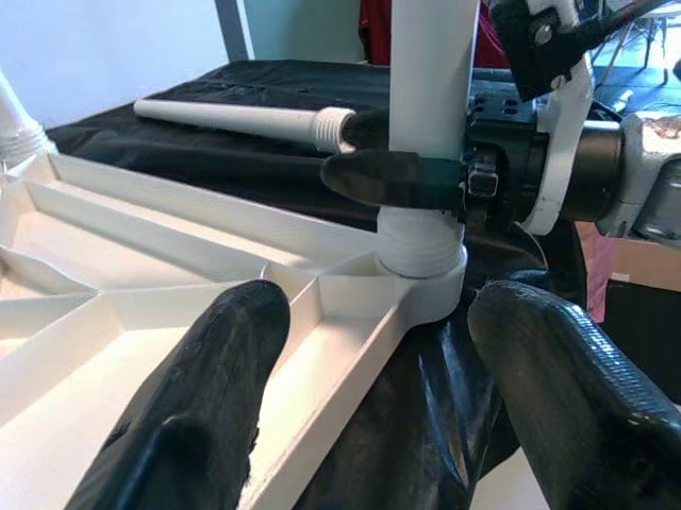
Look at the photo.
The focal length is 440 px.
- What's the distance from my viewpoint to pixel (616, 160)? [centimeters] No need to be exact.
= 19
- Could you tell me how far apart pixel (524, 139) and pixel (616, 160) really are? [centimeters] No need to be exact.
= 4
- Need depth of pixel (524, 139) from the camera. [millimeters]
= 193
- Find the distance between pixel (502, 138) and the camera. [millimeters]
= 196
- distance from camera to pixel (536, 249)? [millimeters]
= 293
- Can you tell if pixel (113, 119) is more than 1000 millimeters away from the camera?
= no
